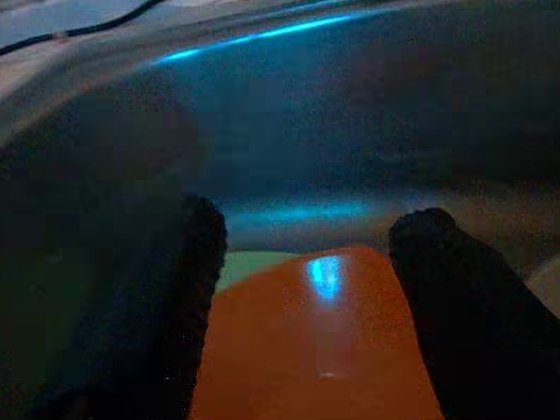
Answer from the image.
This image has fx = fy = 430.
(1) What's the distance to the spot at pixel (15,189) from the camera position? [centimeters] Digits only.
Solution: 26.4
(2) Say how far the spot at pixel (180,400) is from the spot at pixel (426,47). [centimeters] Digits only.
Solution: 26.1
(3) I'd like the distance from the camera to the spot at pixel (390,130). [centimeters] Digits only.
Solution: 30.2
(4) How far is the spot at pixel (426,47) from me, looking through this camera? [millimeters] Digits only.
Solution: 264
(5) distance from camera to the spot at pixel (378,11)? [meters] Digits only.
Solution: 0.262
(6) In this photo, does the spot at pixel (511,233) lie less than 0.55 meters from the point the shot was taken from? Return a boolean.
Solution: true
